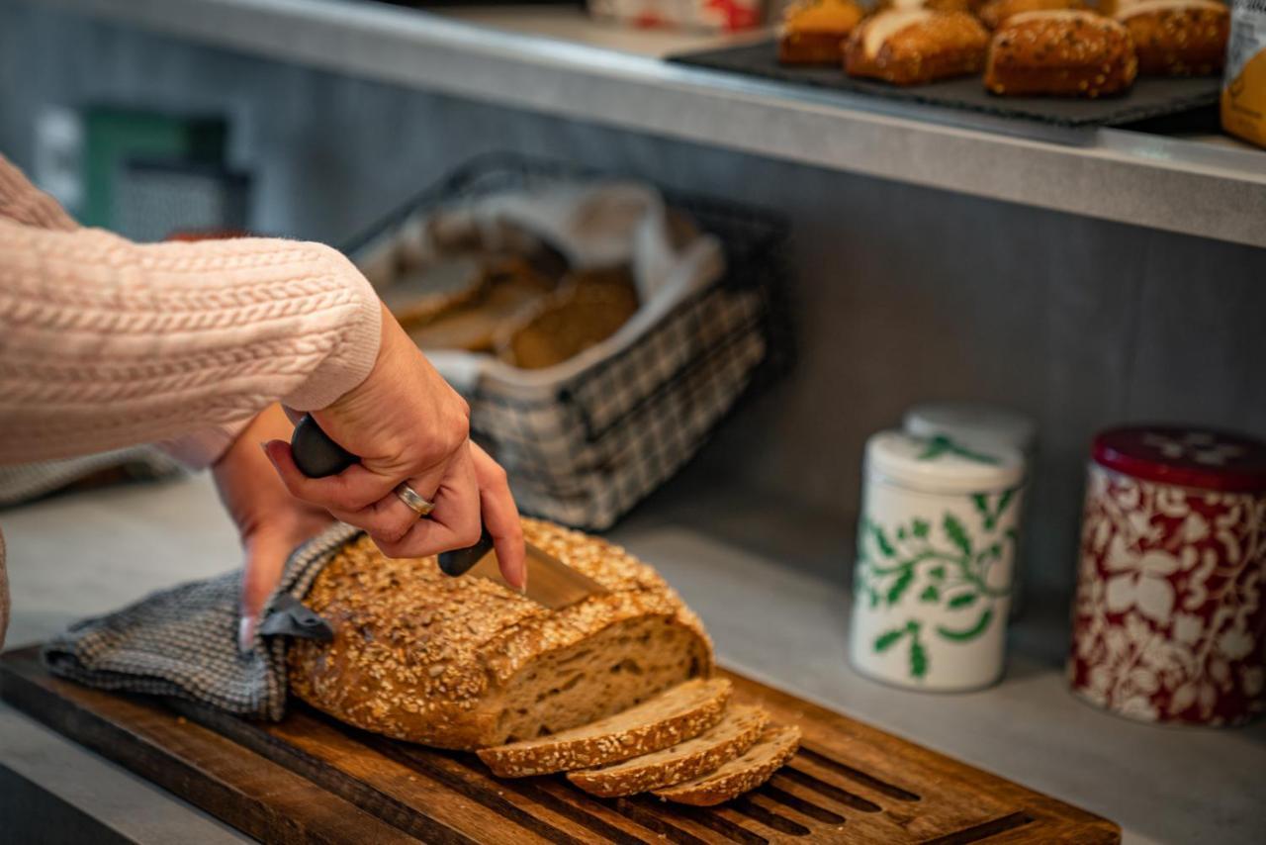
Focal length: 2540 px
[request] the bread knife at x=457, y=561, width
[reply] Around 0.03 m, I'd say.
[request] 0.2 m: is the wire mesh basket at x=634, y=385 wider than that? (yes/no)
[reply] Yes
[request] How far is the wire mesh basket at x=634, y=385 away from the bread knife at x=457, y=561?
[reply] I get 0.43 m.
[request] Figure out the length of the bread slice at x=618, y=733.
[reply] I make the bread slice at x=618, y=733 about 0.13 m.
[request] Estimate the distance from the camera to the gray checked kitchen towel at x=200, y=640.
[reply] 1.48 m, roughly.
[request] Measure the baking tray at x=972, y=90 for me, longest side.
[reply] 0.32 m, roughly.
